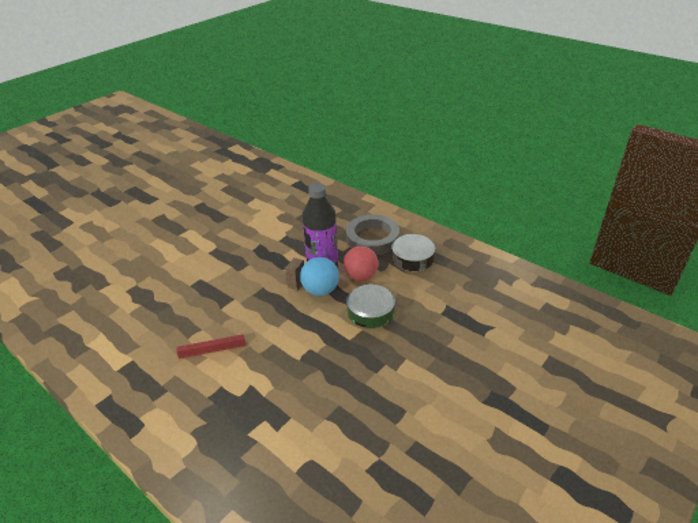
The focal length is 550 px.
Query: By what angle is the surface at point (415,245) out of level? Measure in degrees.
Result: 0 deg
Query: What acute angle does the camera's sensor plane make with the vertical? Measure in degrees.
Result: 39 deg
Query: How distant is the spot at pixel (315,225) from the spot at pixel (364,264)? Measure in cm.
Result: 11.6 centimetres
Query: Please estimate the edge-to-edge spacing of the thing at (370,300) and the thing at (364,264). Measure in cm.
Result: 2.5 centimetres
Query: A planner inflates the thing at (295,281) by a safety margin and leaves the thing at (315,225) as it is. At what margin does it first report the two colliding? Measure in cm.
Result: 2.2 centimetres
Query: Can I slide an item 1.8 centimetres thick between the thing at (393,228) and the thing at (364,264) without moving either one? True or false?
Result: true
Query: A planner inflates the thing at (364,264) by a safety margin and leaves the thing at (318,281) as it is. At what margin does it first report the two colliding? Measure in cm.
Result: 1.6 centimetres
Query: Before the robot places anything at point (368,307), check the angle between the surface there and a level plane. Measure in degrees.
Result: 1 deg
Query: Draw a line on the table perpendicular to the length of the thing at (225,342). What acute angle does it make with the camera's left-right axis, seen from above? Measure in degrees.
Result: 78 deg
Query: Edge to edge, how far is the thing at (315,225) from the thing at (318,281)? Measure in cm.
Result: 0.8 centimetres
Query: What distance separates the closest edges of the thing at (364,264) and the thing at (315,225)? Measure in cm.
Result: 2.0 centimetres
